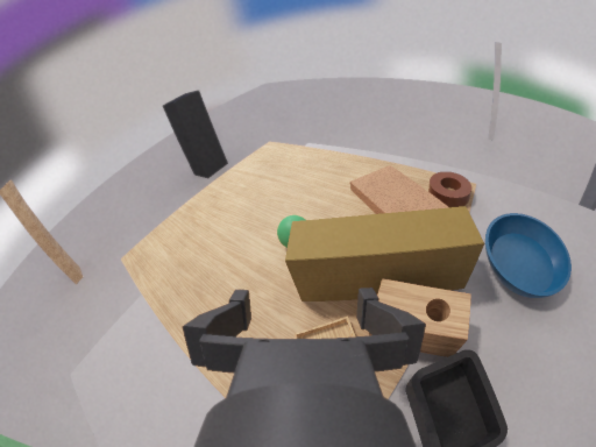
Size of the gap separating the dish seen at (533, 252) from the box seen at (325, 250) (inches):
1.3 inches
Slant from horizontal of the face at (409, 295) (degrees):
0°
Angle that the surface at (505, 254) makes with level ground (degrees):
0°
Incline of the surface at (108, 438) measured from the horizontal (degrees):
0°
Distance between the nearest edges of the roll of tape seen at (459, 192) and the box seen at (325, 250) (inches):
3.2 inches
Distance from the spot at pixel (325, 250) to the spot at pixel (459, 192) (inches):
9.0 inches
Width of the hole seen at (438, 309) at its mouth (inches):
0.8 inches
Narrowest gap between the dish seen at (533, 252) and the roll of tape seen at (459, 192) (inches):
2.2 inches
